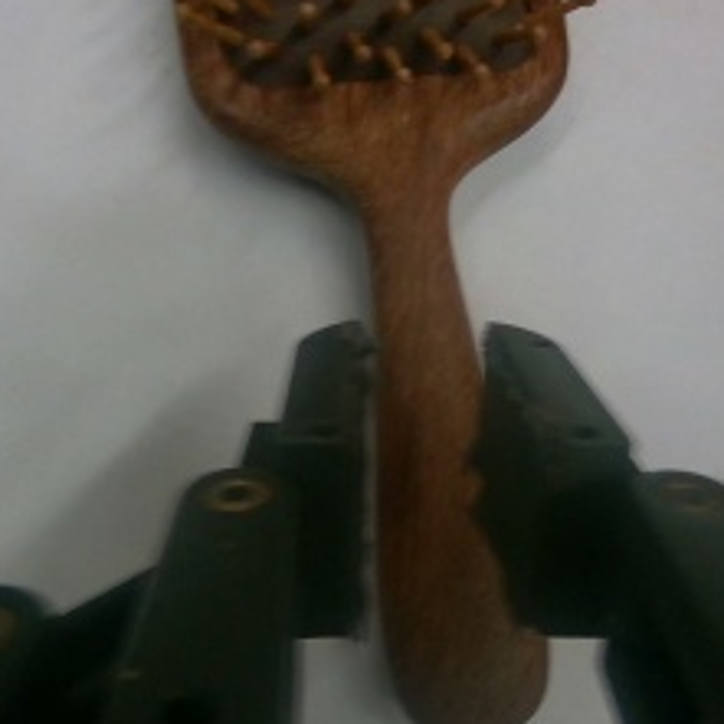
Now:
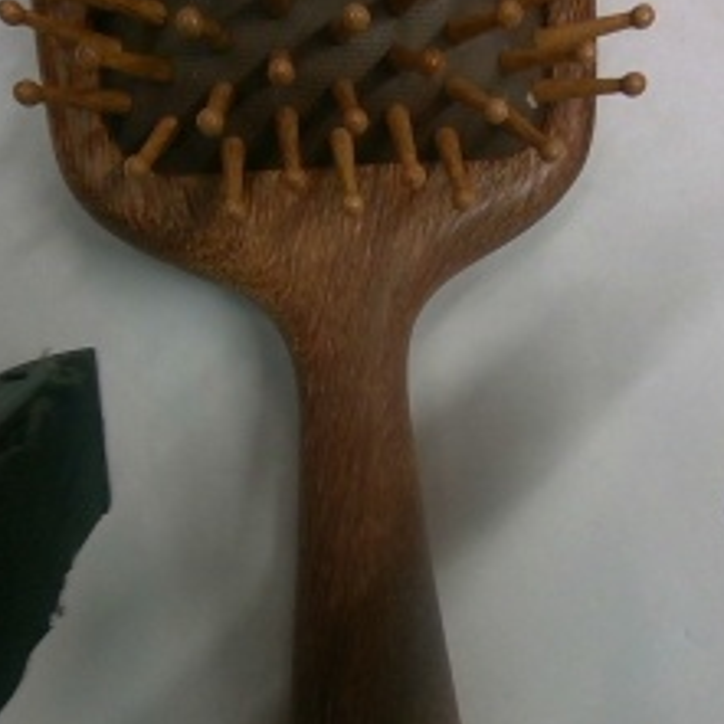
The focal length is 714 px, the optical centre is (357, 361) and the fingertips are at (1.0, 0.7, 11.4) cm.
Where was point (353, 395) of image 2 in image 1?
[410, 235]
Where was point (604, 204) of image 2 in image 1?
[588, 130]
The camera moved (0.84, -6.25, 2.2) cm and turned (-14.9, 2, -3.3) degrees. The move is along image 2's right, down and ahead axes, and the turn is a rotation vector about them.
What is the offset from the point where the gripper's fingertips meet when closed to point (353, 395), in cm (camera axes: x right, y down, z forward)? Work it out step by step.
Same point in image 1: (410, 235)
Lens distortion: small
With the camera's turn undone = (410, 235) rotated by (14.9, -2, 3.3) degrees = (402, 33)
Parallax in y = 33 - 395 = -362 px
Pixels from centre = 33 - 361 = -328 px
Depth = (focal length * move down - pixels from centre * move ahead) / parallax = (714 * (-6.25) - (-328) * 2.2) / (-362) = (-4462.5 - (-721.6)) / (-362) = -3740.9 / (-362) = 10.3 cm
Right of the camera = (x - centre x) * depth / focal length = (353 - 357) * 10.3 / 714 = -0.1 cm
Down from the camera = (y - centre y) * depth / focal length = (395 - 361) * 10.3 / 714 = 0.5 cm
Offset = (right, down, depth) - fingertips = (-0.1, 0.5, 10.3) - (1.0, 0.7, 11.4) = (-1.1, -0.2, -1.1) cm
Between the fingers? yes
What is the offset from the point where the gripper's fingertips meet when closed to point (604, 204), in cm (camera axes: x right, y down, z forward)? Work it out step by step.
Same point in image 1: (588, 130)
Lens distortion: small
With the camera's turn undone = (588, 130) rotated by (14.9, -2, 3.3) degrees = (608, -79)
Parallax in y = -79 - 204 = -283 px
Pixels from centre = -79 - 361 = -440 px
Depth = (focal length * move down - pixels from centre * move ahead) / parallax = (714 * (-6.25) - (-440) * 2.2) / (-283) = (-4462.5 - (-968)) / (-283) = -3494.5 / (-283) = 12.3 cm
Right of the camera = (x - centre x) * depth / focal length = (604 - 357) * 12.3 / 714 = 4.3 cm
Down from the camera = (y - centre y) * depth / focal length = (204 - 361) * 12.3 / 714 = -2.7 cm
Offset = (right, down, depth) - fingertips = (4.3, -2.7, 12.3) - (1.0, 0.7, 11.4) = (3.3, -3.4, 0.9) cm
Between the fingers? no
